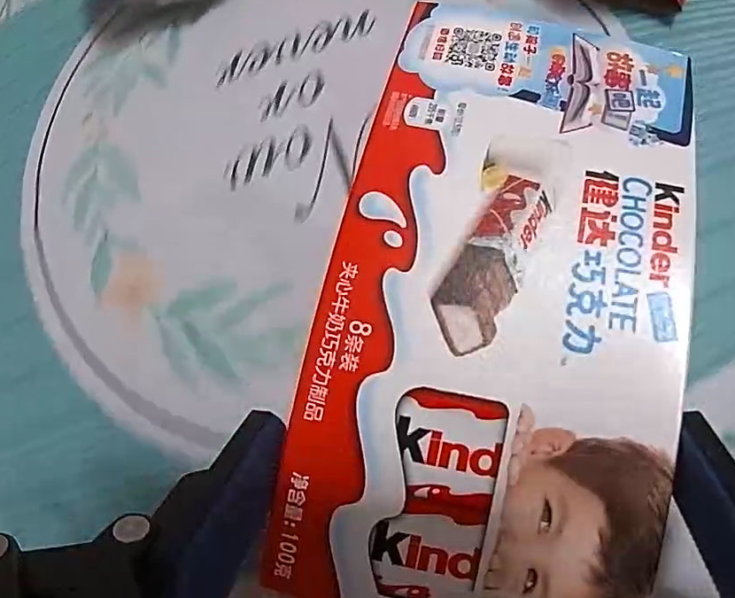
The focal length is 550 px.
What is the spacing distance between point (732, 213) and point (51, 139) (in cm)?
19.7

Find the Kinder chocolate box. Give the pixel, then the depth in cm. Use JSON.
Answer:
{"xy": [511, 328], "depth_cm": 11.0}

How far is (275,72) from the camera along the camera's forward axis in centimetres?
14.1

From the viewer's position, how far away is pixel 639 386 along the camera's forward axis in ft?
0.334

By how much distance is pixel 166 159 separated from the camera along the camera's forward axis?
136mm

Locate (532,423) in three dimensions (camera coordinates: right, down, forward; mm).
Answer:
(32, 25, 103)

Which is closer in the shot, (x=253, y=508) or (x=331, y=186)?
(x=253, y=508)

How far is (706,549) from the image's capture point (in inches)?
3.25

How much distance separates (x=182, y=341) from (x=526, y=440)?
7.9cm

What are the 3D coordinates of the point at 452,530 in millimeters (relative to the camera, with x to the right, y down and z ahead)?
(15, 46, 102)

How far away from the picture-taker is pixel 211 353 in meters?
0.121

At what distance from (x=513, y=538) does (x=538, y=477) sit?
0.045 feet

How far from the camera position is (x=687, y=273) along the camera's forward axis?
0.107m

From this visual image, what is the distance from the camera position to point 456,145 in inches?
4.90

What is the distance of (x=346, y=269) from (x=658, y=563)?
3.65 inches

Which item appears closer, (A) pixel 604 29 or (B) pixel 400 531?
(B) pixel 400 531

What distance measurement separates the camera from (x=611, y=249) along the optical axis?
0.364 ft

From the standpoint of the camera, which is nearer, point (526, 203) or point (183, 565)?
point (183, 565)
